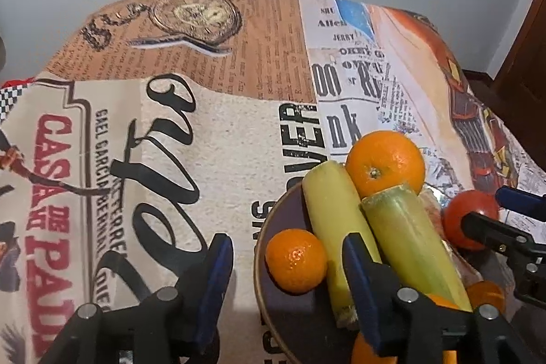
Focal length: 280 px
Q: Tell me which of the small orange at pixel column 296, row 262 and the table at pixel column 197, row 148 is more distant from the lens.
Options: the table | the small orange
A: the table
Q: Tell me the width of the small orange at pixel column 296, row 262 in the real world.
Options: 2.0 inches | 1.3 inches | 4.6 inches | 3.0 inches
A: 1.3 inches
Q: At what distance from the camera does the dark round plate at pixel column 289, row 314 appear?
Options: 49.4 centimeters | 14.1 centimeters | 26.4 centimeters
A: 14.1 centimeters
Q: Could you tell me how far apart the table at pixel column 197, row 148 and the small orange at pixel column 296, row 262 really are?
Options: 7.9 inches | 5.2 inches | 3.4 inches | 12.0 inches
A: 5.2 inches
